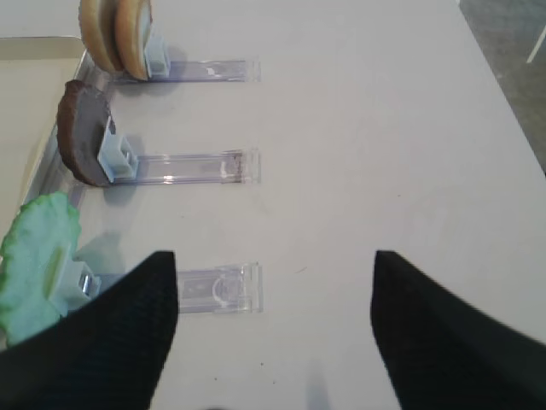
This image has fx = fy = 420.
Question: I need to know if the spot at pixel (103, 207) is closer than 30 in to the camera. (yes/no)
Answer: Yes.

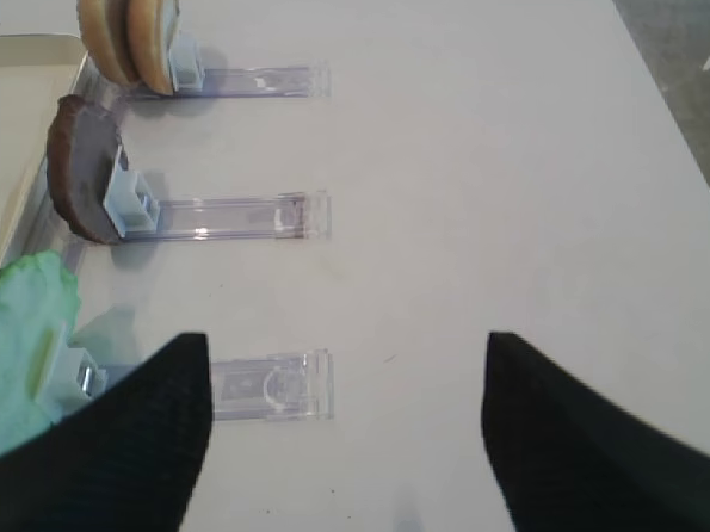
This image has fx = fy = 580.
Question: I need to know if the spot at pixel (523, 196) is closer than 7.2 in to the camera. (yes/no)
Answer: No.

